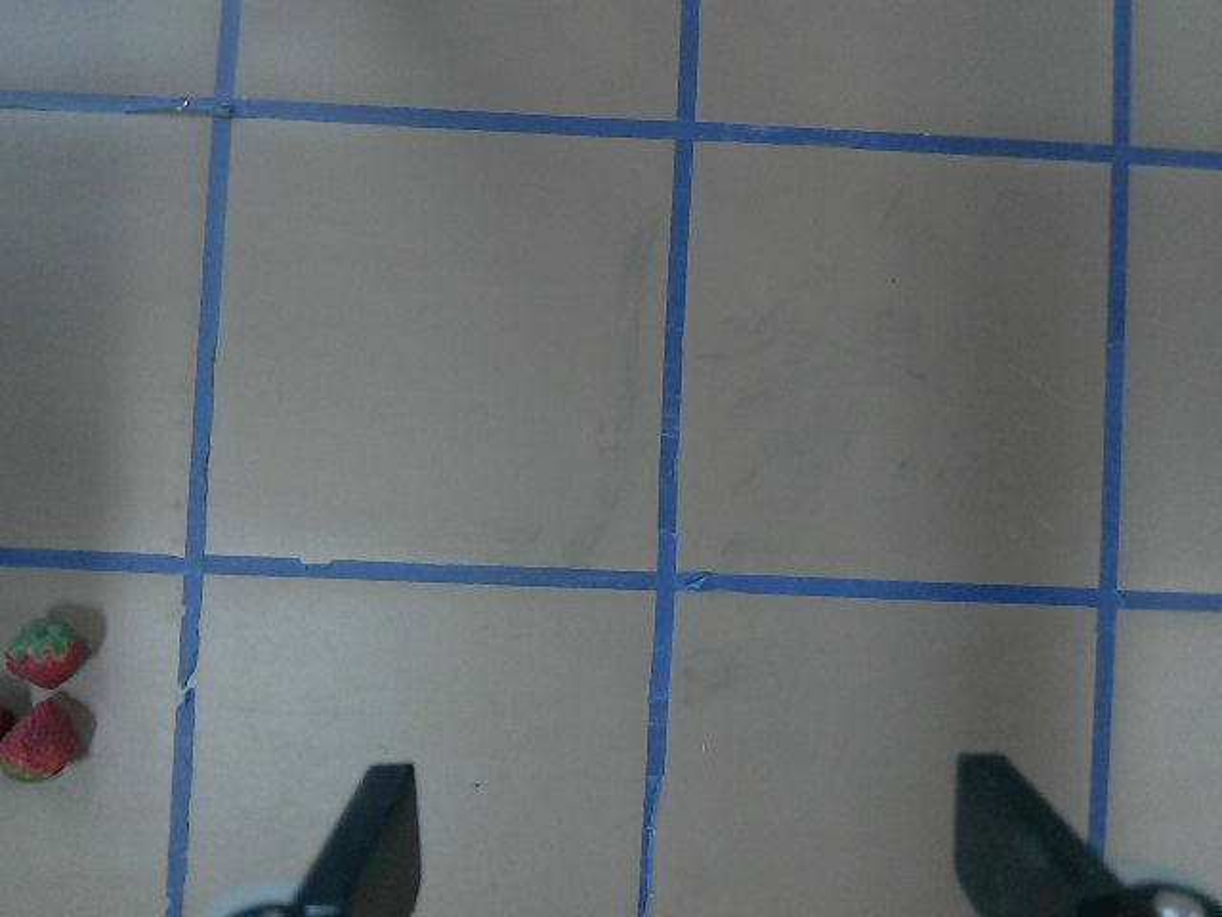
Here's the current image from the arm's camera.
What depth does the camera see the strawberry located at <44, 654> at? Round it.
43 cm
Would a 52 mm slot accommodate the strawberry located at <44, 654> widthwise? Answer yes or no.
Yes
